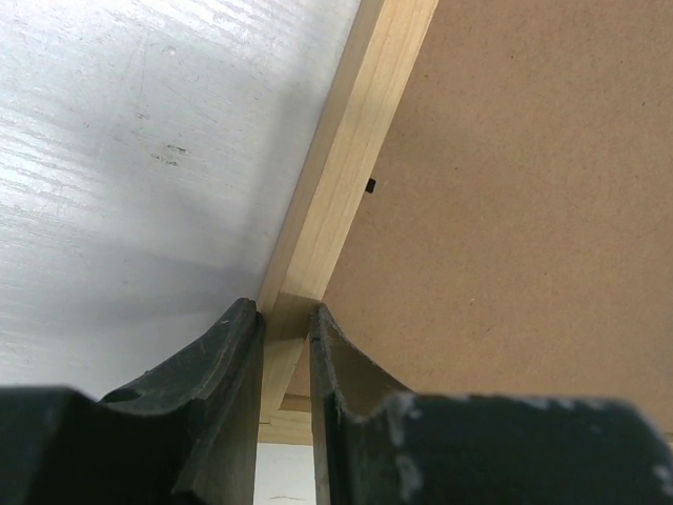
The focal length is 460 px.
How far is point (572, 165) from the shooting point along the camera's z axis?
0.600ft

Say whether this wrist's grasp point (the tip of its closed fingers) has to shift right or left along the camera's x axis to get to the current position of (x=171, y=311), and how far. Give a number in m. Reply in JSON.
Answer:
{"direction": "left", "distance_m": 0.037}

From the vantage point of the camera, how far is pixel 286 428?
0.545 ft

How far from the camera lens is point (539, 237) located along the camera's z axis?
19.1 centimetres

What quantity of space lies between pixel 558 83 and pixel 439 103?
1.88 inches

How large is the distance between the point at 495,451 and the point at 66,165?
12.7 centimetres

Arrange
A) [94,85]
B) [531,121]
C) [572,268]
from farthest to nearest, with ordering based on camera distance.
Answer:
[572,268] > [531,121] > [94,85]

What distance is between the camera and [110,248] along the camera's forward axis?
13.1 centimetres

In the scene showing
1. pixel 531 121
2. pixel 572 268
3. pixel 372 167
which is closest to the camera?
pixel 372 167

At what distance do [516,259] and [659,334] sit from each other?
116 mm

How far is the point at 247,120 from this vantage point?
132 millimetres

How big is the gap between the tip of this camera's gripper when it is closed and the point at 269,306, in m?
0.005

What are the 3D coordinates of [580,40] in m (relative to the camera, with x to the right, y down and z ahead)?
(0.083, -0.072, 0.162)

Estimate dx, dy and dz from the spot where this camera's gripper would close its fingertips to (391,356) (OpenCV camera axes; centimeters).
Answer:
(3.9, 2.3, 3.7)

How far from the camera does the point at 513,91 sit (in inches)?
6.29

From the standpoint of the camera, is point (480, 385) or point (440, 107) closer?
point (440, 107)

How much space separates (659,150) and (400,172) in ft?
0.390

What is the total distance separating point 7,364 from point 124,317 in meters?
0.038

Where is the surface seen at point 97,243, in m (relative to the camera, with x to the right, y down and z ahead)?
(-0.071, -0.003, 0.129)

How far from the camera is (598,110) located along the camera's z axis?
0.176 m

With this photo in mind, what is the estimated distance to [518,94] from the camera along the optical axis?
161 mm

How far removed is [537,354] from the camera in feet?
0.715

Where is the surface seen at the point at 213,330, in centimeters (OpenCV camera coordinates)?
(-3.0, 1.9, 11.0)

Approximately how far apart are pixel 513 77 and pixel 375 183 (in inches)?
2.31

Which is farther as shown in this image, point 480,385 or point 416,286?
point 480,385

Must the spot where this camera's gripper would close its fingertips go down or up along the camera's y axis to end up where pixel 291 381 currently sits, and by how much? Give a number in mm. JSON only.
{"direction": "down", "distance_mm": 28}

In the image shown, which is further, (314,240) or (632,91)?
(632,91)
